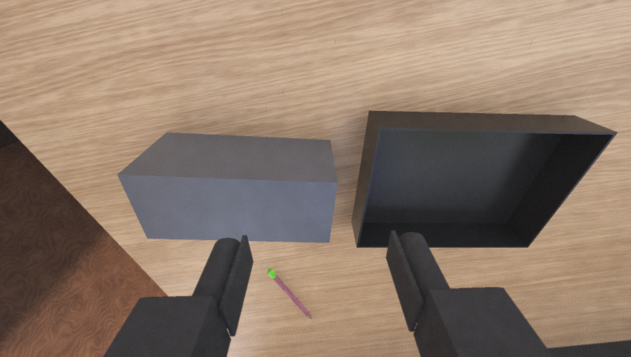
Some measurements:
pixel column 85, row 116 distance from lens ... 0.206 m
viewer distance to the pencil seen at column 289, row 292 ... 0.350 m
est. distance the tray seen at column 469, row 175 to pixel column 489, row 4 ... 0.144 m
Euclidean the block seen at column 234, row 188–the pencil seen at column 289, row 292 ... 0.240 m
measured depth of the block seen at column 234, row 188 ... 0.168 m
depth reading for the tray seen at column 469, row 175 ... 0.246 m
